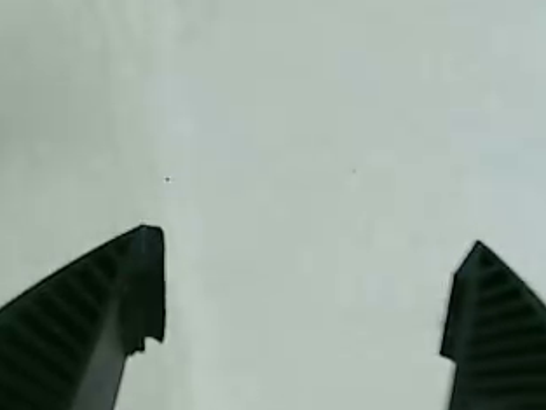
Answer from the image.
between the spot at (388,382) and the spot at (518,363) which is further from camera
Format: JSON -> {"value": "spot at (388,382)"}
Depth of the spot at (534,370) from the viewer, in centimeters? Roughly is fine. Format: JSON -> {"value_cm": 10}
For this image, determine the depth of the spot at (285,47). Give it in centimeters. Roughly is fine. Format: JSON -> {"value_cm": 23}
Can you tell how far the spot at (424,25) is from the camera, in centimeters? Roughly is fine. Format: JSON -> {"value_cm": 24}
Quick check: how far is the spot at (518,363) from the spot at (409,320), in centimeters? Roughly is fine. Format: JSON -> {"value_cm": 15}
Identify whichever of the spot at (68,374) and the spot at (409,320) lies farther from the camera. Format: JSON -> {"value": "spot at (409,320)"}
